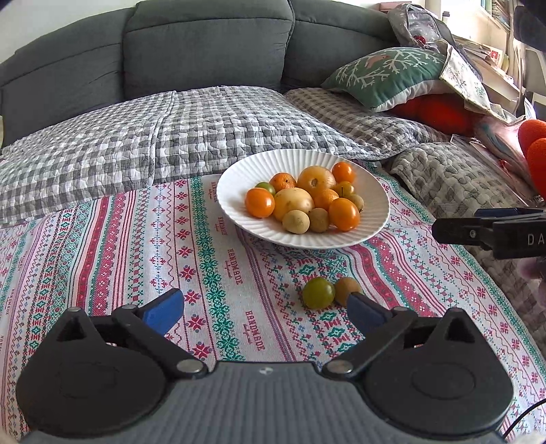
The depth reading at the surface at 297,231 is 26.2cm.
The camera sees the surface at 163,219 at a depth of 31.0cm.
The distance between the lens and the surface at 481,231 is 11.6cm.
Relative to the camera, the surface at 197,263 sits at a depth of 25.9cm.
